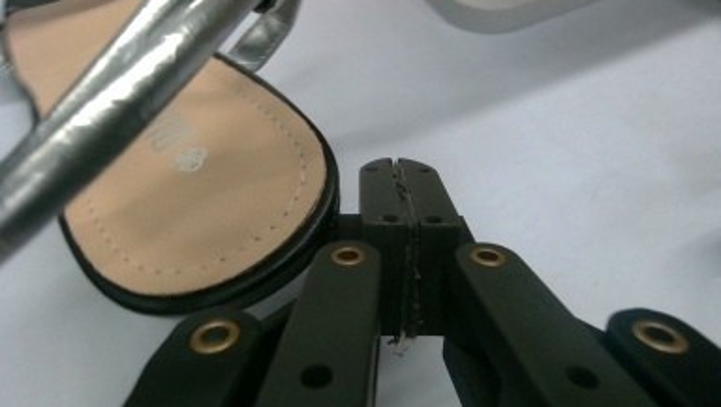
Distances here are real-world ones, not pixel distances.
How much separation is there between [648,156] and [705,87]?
0.162 feet

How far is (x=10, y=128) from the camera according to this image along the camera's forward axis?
160mm

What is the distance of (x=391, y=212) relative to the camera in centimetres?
8.5

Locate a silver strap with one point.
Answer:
(111, 96)

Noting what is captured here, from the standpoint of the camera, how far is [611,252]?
0.125 m

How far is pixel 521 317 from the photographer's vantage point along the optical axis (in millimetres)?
59

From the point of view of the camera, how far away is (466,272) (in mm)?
70

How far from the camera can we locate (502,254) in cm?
7.5

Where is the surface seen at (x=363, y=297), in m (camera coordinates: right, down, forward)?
(0.000, 0.015, 0.064)

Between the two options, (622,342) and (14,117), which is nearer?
(622,342)

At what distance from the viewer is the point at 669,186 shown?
5.38 inches

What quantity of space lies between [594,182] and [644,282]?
0.119 feet

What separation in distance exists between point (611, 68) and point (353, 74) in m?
0.108

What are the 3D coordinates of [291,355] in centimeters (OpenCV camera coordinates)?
(-0.9, 2.0, 5.3)

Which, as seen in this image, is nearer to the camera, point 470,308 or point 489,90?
point 470,308

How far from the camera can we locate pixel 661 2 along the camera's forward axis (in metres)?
0.190

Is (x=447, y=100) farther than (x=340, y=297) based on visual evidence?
Yes

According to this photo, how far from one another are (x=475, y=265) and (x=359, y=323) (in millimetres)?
25
